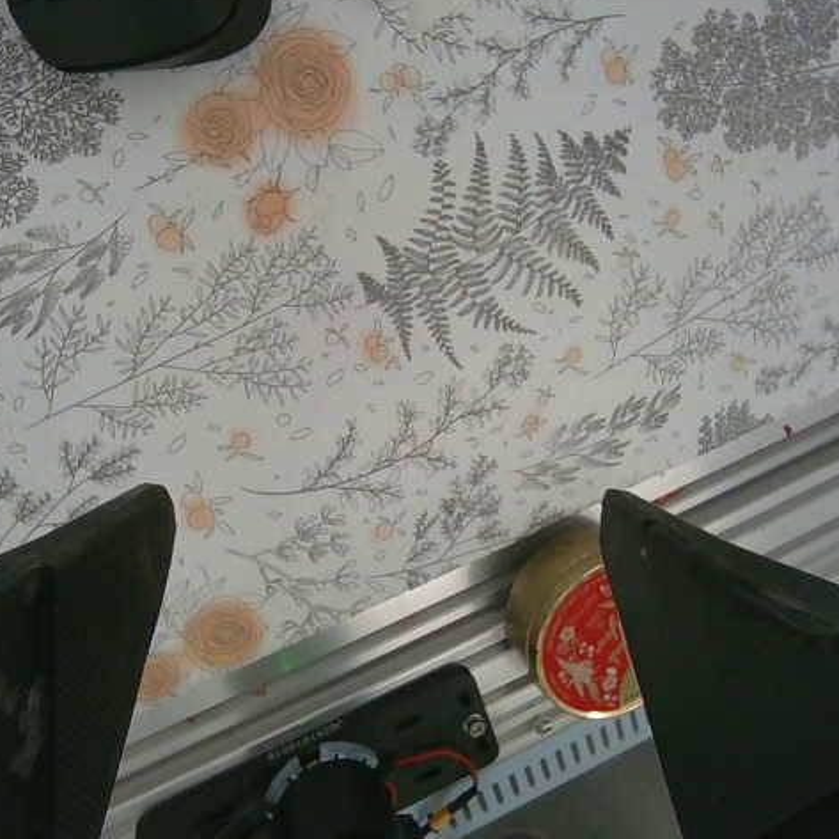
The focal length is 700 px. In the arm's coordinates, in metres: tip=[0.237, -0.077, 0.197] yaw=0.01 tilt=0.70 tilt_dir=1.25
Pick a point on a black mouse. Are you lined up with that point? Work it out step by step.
Black mouse: pixel (87, 31)
Going straight down, the gripper lands at: (283, 370)
Gap right in the image ≈ -0.073 m
Gap up in the image ≈ 0.136 m
Image right, in the arm's axes = (cos(yaw), sin(yaw)) = (cos(0.01), sin(0.01)) = (1.000, 0.010)
Image up, in the arm's axes = (-sin(yaw), cos(yaw)) = (-0.010, 1.000)
Move = gap right · image right + gap up · image up = -0.073 · (1.000, 0.010) + 0.136 · (-0.010, 1.000) = (-0.074, 0.135) m
Target = tip + move = (0.237, -0.077) + (-0.074, 0.135) = (0.163, 0.058) m
Length of the move = √((-0.074)² + 0.135²) = 0.154 m
Lined up (within 0.02 m)? 0.154 ≥ 0.02, so no
